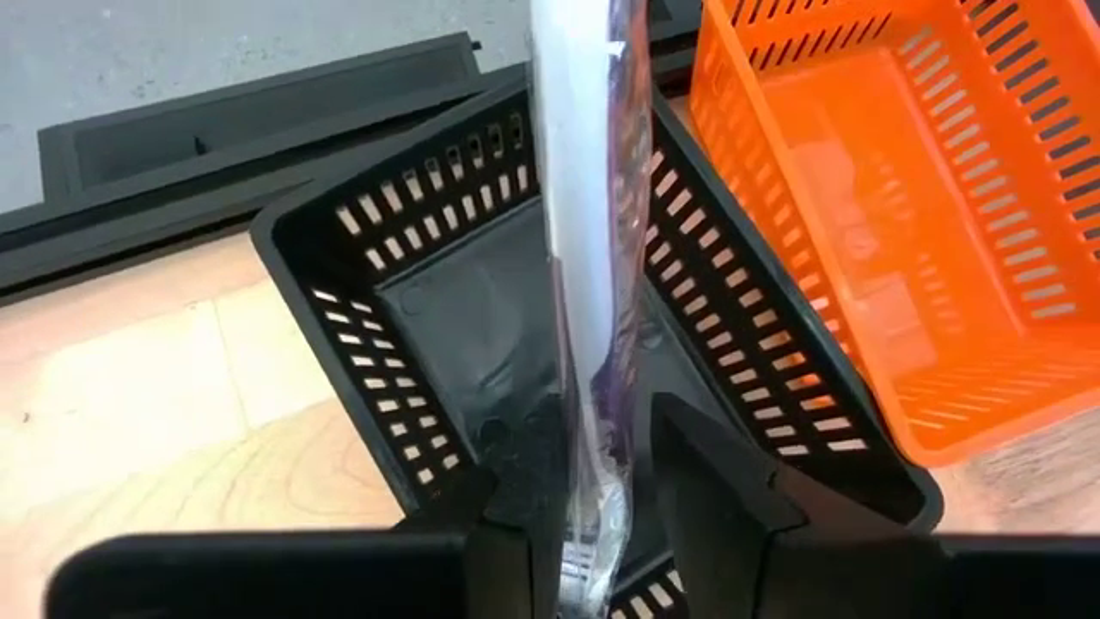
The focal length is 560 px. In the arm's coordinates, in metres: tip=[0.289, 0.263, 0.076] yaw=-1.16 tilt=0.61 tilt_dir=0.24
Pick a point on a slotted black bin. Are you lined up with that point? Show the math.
Slotted black bin: pixel (403, 248)
Going straight down, the gripper lands at: (559, 430)
Offset right in the image: about -0.052 m
Offset up in the image: about 0.055 m
Image right, in the arm's axes = (cos(yaw), sin(yaw)) = (cos(-1.16), sin(-1.16)) = (0.399, -0.917)
Image up, in the arm's axes = (-sin(yaw), cos(yaw)) = (0.917, 0.399)
Move = offset right * image right + offset up * image up = -0.052 * (0.399, -0.917) + 0.055 * (0.917, 0.399) = (0.030, 0.070) m
New position = tip + move = (0.289, 0.263) + (0.030, 0.070) = (0.319, 0.333) m
Distance to move = sqrt(0.030^2 + 0.070^2) = 0.076 m
Lined up (within 0.02 m)? 0.076 >= 0.02, so no
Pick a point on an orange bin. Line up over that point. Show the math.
Orange bin: pixel (896, 114)
Going straight down, the gripper lands at: (559, 430)
Offset right in the image: about 0.132 m
Offset up in the image: about 0.120 m
Image right, in the arm's axes = (cos(yaw), sin(yaw)) = (cos(-1.16), sin(-1.16)) = (0.399, -0.917)
Image up, in the arm's axes = (-sin(yaw), cos(yaw)) = (0.917, 0.399)
Move = offset right * image right + offset up * image up = 0.132 * (0.399, -0.917) + 0.120 * (0.917, 0.399) = (0.163, -0.073) m
New position = tip + move = (0.289, 0.263) + (0.163, -0.073) = (0.452, 0.190) m
Distance to move = sqrt(0.163^2 + (-0.073)^2) = 0.179 m
Lined up to begin with (within 0.02 m)? 0.179 >= 0.02, so no
